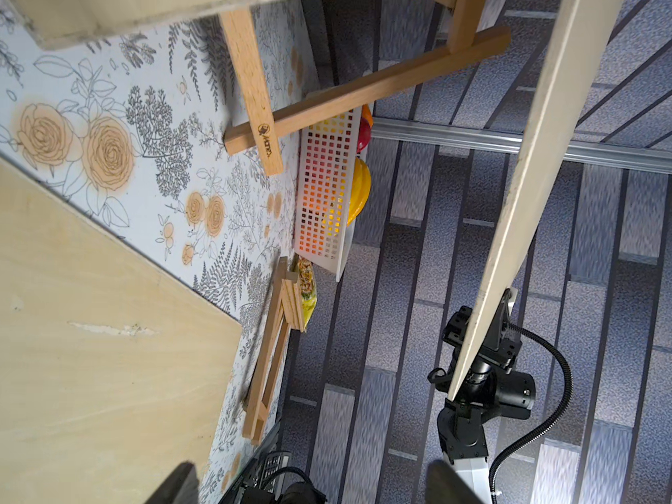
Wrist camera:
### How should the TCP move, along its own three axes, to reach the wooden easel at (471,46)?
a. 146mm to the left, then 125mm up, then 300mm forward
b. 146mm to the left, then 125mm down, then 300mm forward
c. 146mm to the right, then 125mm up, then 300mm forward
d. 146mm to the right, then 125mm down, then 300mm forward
c. 146mm to the right, then 125mm up, then 300mm forward

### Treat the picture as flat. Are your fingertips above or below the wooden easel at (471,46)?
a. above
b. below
b. below

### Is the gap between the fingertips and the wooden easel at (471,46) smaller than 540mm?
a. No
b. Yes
b. Yes

